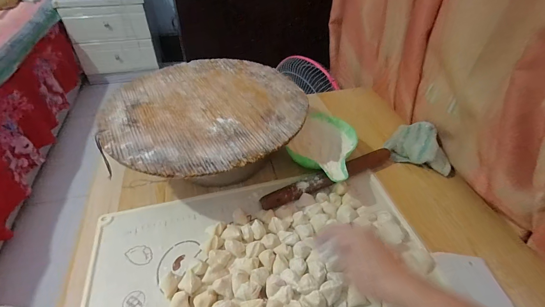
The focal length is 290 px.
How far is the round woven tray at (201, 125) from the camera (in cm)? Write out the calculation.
Edge pixels: (95, 138), (306, 97)
Physical size ≈ 39.6 cm
Apparent size = √((306 - 95)² + (138 - 97)²) = 215 px
Depth = focal length × physical size / apparent size = 290 × 39.6 / 215 = 53.4 cm
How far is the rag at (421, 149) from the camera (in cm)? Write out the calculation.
Edge pixels: (383, 146), (451, 166)
Physical size ≈ 14.8 cm
Apparent size = √((451 - 383)² + (166 - 146)²) = 71 px
Depth = focal length × physical size / apparent size = 290 × 14.8 / 71 = 60.5 cm
